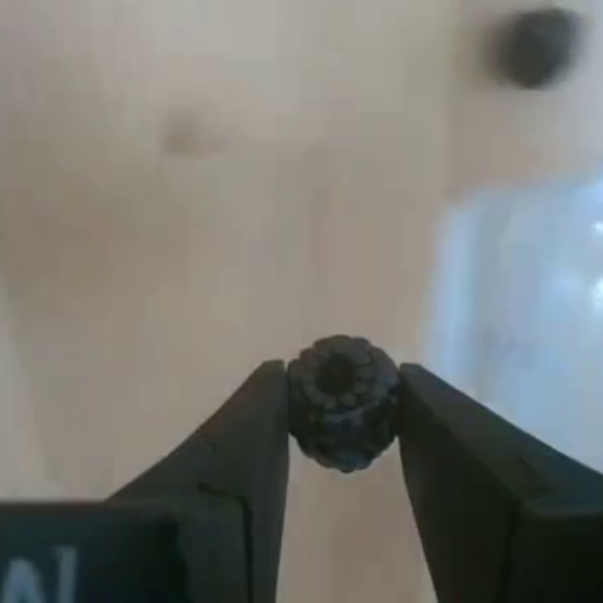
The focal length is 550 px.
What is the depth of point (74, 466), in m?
0.156
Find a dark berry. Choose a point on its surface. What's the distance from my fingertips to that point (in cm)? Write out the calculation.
Where the fingertips would meet: pixel (353, 391), depth: about 10.9 cm
Dark berry: pixel (344, 371), depth: about 9.9 cm
Ahead = object depth - fingertip depth = 9.9 - 10.9 = -1.0 cm
Right of the fingertips: about -0.3 cm
Down from the fingertips: about -0.5 cm
Distance = sqrt(ahead^2 + right^2 + down^2) = sqrt((-1.0)^2 + (-0.3)^2 + (-0.5)^2) = 1.2 cm
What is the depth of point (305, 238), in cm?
17.1
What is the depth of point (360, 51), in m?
0.162
